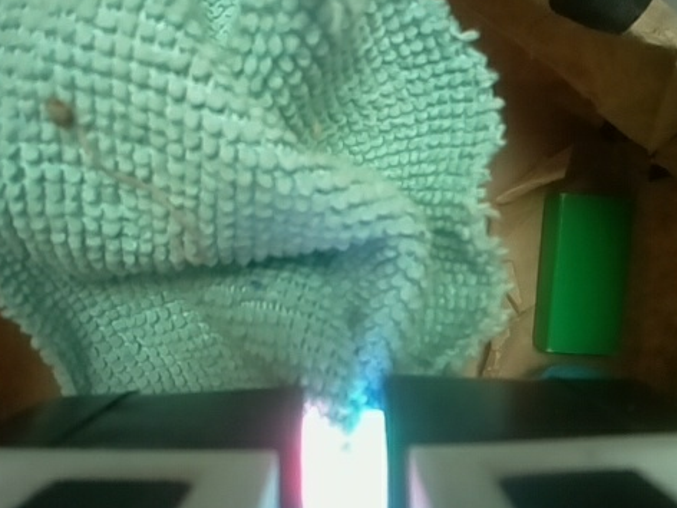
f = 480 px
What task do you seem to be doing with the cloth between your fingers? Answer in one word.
Grasping

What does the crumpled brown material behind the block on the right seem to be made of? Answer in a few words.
Brown paper

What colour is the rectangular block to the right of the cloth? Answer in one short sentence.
The block is green.

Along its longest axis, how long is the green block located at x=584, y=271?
6.4 cm

